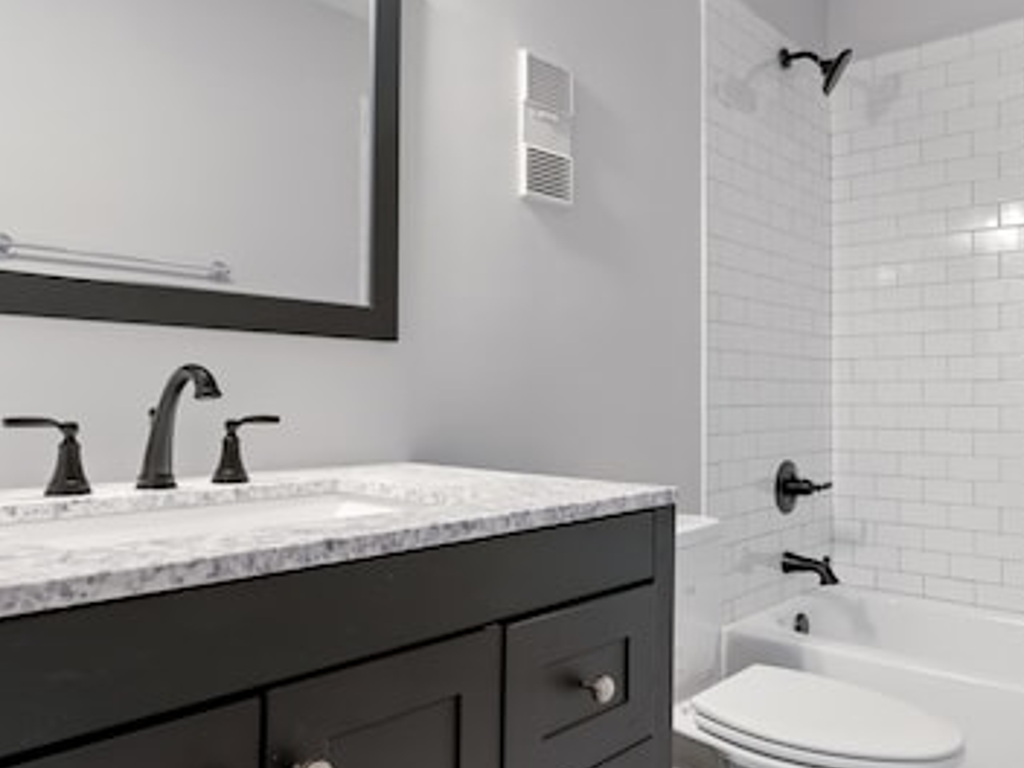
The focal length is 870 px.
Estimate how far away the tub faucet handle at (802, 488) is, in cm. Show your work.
Opposite edges: (772, 486), (833, 486)
True span ≈ 19.2 cm
Apparent span = 833 - 772 = 61 px
Depth = focal length · true span / apparent span = 870 · 19.2 / 61 = 273.8 cm
